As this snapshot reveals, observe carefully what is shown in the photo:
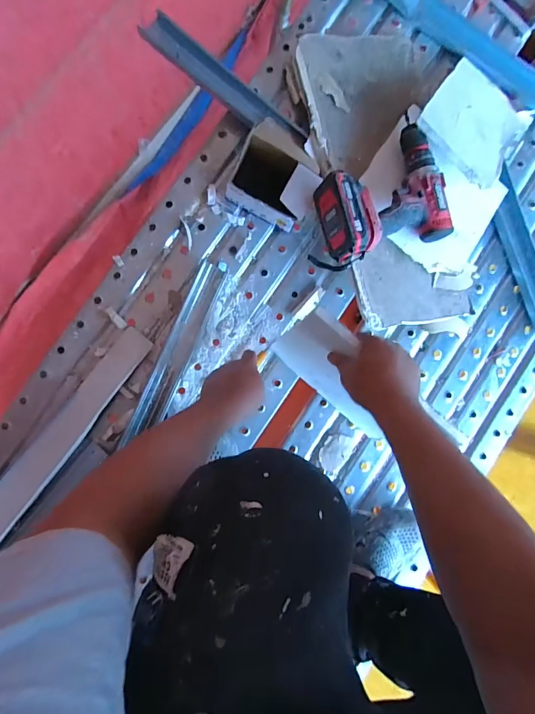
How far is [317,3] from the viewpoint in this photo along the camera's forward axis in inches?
26.91

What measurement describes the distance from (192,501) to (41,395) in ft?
1.48

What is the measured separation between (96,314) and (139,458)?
30.2cm

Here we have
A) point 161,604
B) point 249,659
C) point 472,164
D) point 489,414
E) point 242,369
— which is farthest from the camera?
point 489,414

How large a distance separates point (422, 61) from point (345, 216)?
452 millimetres

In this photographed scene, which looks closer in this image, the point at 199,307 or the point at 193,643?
the point at 193,643

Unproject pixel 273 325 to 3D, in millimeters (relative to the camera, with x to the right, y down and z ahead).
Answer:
(11, -58, 685)

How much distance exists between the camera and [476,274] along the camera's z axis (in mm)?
732

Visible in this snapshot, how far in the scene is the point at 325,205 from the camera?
1.910 ft

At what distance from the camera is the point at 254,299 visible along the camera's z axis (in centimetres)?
68.0

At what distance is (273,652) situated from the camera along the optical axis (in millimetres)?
248

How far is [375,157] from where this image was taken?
657mm

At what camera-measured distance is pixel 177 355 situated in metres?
0.64

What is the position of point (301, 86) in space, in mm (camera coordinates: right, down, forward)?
(59, -469, 651)

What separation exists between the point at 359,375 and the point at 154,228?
43.9 centimetres

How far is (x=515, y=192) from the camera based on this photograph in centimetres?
74.1

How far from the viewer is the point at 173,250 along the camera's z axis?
0.66 m

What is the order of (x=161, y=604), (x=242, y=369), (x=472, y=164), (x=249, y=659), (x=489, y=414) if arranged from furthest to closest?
(x=489, y=414)
(x=472, y=164)
(x=242, y=369)
(x=161, y=604)
(x=249, y=659)

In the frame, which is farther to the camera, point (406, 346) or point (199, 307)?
point (406, 346)

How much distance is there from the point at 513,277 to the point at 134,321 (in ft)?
2.40

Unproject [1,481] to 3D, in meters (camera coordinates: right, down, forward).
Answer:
(-0.431, 0.202, 0.608)

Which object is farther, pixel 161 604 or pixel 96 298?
pixel 96 298

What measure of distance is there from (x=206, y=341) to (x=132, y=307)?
139 millimetres
